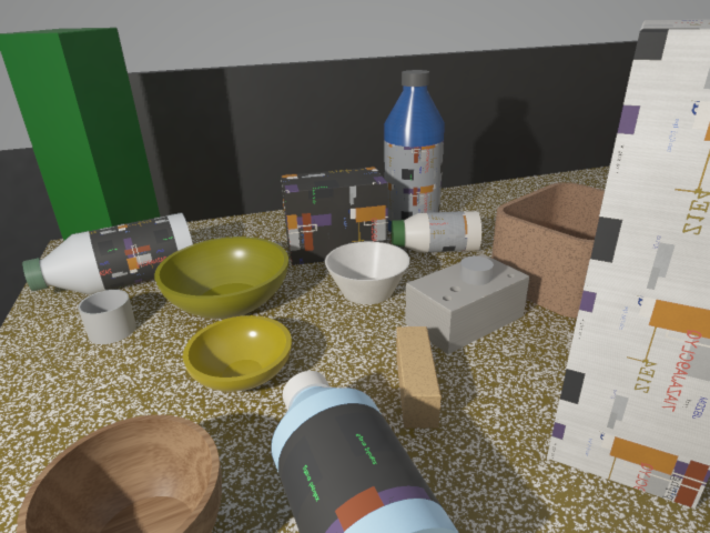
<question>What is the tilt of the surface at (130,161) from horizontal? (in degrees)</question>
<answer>90°</answer>
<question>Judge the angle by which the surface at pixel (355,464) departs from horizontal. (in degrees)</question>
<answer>6°</answer>
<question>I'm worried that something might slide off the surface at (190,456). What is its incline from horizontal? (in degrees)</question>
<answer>73°</answer>
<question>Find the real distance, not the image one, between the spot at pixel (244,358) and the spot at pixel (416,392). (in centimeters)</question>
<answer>15.1 centimeters</answer>
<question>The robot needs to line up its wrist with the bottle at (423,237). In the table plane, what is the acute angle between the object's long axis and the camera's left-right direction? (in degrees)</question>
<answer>1°</answer>
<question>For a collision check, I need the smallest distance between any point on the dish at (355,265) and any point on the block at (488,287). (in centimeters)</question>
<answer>2.5 centimeters</answer>
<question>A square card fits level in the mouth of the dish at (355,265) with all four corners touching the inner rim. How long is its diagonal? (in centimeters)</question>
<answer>7.7 centimeters</answer>
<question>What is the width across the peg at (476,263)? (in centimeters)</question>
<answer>2.7 centimeters</answer>
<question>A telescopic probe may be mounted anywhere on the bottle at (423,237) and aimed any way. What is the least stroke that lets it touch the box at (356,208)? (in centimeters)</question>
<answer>0.6 centimeters</answer>
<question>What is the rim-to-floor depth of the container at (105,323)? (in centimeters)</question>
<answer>2.9 centimeters</answer>
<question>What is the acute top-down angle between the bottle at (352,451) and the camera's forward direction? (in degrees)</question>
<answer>22°</answer>
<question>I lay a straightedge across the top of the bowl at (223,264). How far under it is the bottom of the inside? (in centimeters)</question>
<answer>3.8 centimeters</answer>
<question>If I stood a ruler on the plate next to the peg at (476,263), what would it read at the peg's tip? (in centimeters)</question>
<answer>1.3 centimeters</answer>
